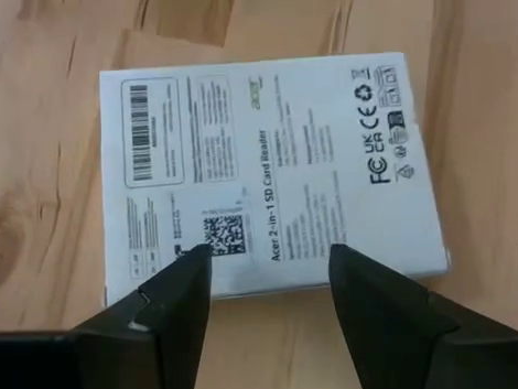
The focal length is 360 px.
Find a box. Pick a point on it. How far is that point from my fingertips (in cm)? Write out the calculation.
Where the fingertips would meet: pixel (278, 263), depth ≈ 11.0 cm
Box: pixel (266, 165), depth ≈ 12.4 cm
Ahead = object depth − fingertip depth = 12.4 − 11.0 = 1.4 cm
Right of the fingertips ≈ -0.3 cm
Down from the fingertips ≈ -3.1 cm
Straight-line distance = √(ahead² + right² + down²) = √(1.4² + (-0.3)² + (-3.1)²) = 3.4 cm
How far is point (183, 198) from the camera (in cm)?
12.1
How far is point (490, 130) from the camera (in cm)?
14.9
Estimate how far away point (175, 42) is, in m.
0.150
